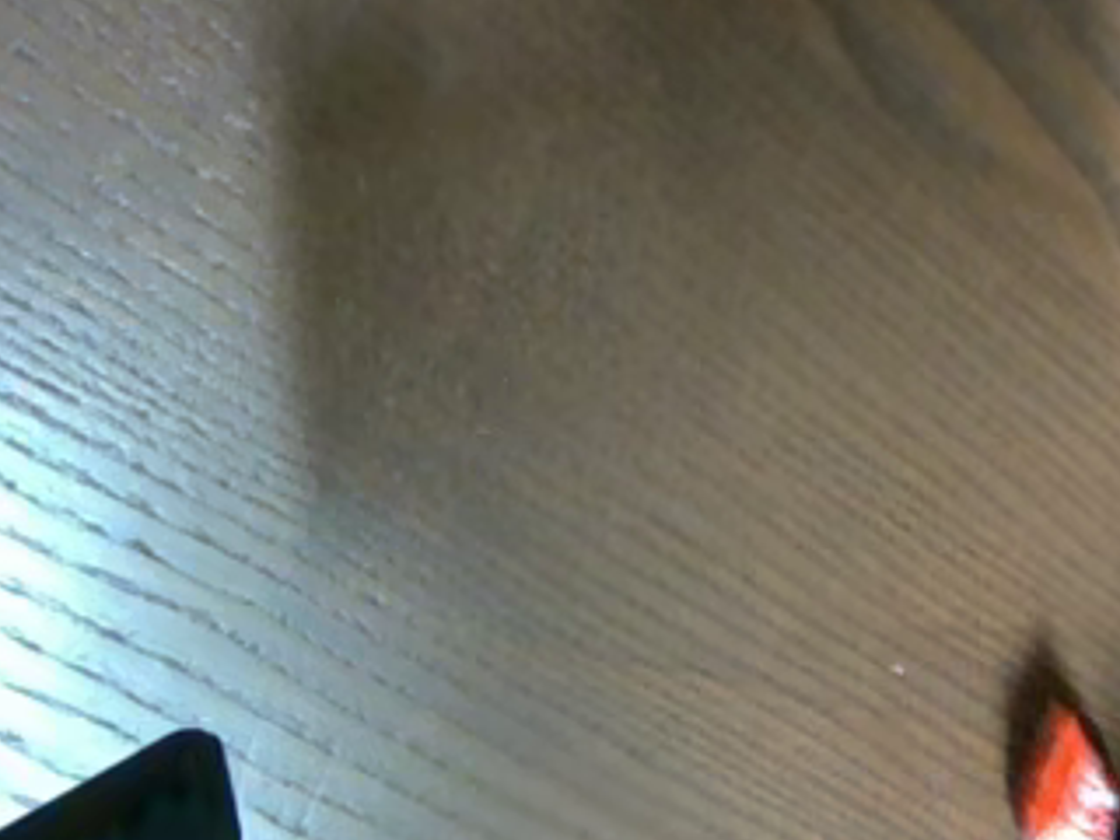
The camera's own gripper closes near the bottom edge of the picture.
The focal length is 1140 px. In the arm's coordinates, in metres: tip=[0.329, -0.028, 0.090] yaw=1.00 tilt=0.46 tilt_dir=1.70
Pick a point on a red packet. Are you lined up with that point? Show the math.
Red packet: at (1069, 799)
Spot straight below the gripper: (486, 502)
Offset right in the picture ≈ 0.119 m
Offset up in the picture ≈ -0.073 m
Picture right, in the arm's axes = (cos(yaw), sin(yaw)) = (cos(1.00), sin(1.00)) = (0.540, 0.841)
Picture up, in the arm's axes = (-sin(yaw), cos(yaw)) = (-0.841, 0.540)
Move = offset right * picture right + offset up * picture up = 0.119 * (0.540, 0.841) + (-0.073) * (-0.841, 0.540) = (0.126, 0.061) m
Target = tip + move = (0.329, -0.028) + (0.126, 0.061) = (0.455, 0.033) m
Distance to move = sqrt(0.126^2 + 0.061^2) = 0.140 m
Lined up (within 0.02 m)? 0.140 >= 0.02, so no
